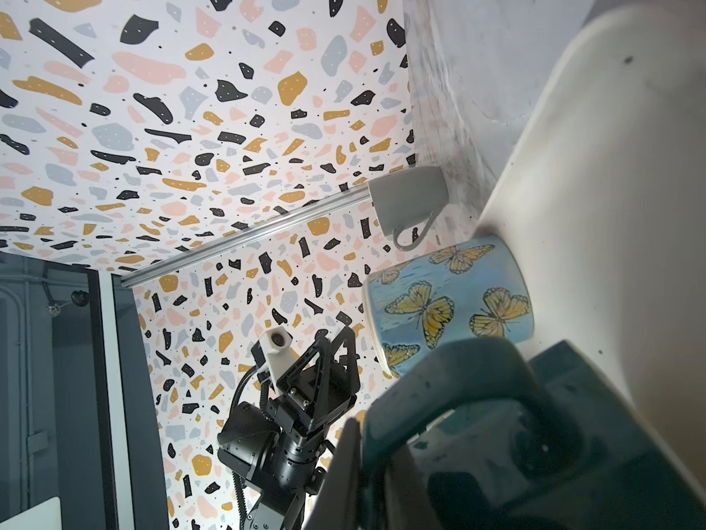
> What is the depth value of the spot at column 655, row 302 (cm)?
8.7 cm from the camera.
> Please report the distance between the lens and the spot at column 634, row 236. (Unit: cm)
Maybe 8.8 cm.
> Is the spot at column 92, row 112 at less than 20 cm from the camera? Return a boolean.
False
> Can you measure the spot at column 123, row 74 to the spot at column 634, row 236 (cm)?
I get 54.3 cm.
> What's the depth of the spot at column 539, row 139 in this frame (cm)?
The depth is 11.5 cm.
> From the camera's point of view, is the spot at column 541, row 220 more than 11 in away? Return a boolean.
False
